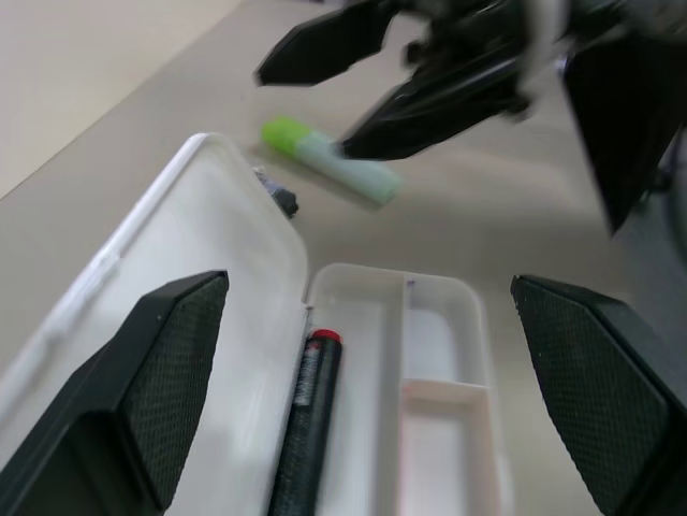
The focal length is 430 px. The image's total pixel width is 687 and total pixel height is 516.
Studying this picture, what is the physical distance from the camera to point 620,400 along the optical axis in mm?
64

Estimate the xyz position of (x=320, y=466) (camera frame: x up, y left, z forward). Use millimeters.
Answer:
(-84, 9, 170)

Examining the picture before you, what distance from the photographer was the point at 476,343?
0.208 metres

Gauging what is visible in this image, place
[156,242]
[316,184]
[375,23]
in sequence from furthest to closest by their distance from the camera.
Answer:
[316,184] > [375,23] > [156,242]

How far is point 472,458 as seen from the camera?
172 millimetres

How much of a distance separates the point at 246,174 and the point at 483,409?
0.151 m

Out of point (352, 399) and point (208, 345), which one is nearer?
point (208, 345)

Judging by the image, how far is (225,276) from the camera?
103mm

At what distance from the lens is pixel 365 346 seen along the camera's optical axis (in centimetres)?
20.8

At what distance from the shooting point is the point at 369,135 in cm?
15.5

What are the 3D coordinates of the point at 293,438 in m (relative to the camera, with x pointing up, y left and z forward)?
(-0.074, 0.020, 0.174)

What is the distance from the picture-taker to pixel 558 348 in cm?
8.2

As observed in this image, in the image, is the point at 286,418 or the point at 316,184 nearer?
the point at 286,418

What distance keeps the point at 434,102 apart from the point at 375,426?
0.133m

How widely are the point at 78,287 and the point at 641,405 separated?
0.431ft

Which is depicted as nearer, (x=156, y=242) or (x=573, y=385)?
(x=573, y=385)

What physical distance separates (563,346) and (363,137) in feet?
0.341

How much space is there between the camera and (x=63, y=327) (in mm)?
110

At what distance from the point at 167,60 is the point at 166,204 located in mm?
375

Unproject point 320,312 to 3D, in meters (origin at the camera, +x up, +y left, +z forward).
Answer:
(-0.028, 0.012, 0.223)

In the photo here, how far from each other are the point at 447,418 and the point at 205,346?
132 millimetres

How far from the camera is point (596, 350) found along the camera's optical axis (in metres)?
0.070

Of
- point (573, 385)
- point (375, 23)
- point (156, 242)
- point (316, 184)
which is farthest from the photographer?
point (316, 184)
